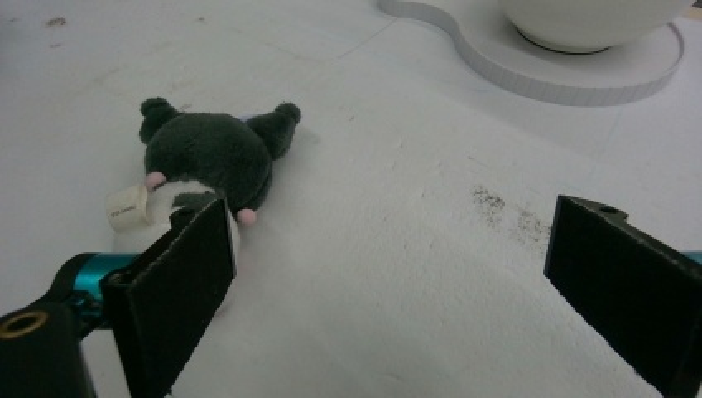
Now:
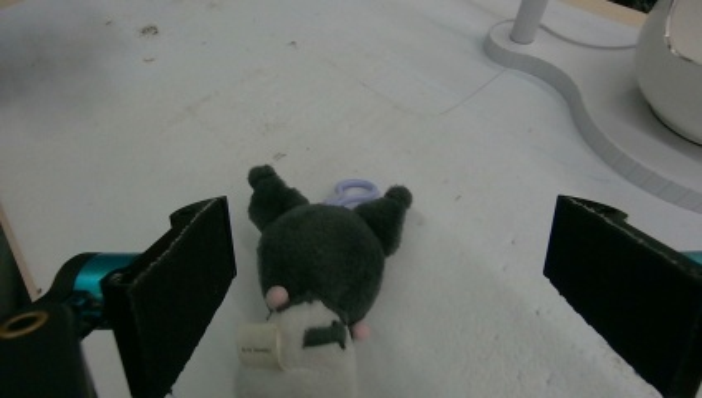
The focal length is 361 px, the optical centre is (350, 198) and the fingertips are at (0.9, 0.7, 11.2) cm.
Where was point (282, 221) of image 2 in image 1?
[163, 126]
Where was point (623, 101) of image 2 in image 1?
[493, 26]
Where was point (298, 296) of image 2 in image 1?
[174, 176]
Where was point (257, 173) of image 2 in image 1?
[149, 104]
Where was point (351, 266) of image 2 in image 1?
[226, 150]
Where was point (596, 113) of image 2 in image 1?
[472, 38]
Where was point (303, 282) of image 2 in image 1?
[179, 166]
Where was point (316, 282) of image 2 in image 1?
[192, 166]
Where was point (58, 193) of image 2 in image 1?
out of view
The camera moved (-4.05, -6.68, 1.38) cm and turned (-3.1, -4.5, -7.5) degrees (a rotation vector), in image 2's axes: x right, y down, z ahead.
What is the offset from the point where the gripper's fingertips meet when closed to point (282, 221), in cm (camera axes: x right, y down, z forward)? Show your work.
Match in image 1: (163, 126)
Lens distortion: small
Corrected for the turn = (163, 126) rotated by (3.1, 4.5, 7.5) degrees = (207, 87)
Disparity in y = 87 - 221 = -134 px
Pixels from centre = 87 - 198 = -111 px
Depth = (focal length * move down - pixels from centre * move ahead) / disparity = (361 * (-6.68) - (-111) * 1.38) / (-134) = (-2411.48 - (-153.18)) / (-134) = -2258.3 / (-134) = 16.9 cm
Right of the camera = (x - centre x) * depth / focal length = (282 - 350) * 16.9 / 361 = -3.2 cm
Down from the camera = (y - centre y) * depth / focal length = (221 - 198) * 16.9 / 361 = 1.1 cm
From the fingertips = (right, down, depth) - fingertips = (-3.2, 1.1, 16.9) - (0.9, 0.7, 11.2) = (-4.1, 0.4, 5.7) cm
Between the fingers? no
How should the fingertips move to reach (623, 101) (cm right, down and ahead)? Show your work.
Match in image 1: (493, 26)
Lens distortion: small
Corrected for the turn = (493, 26) rotated by (3.1, 4.5, 7.5) degrees = (556, 18)
Disparity in y = 18 - 101 = -83 px
Pixels from centre = 18 - 198 = -180 px
Depth = (focal length * move down - pixels from centre * move ahead) / disparity = (361 * (-6.68) - (-180) * 1.38) / (-83) = (-2411.48 - (-248.4)) / (-83) = -2163.08 / (-83) = 26.1 cm
Right of the camera ~ 20.0 cm
Down from the camera ~ -7.0 cm
From the fingertips = (right, down, depth) - fingertips = (20.0, -7.0, 26.1) - (0.9, 0.7, 11.2) = (19.1, -7.7, 14.9) cm
Between the fingers? no
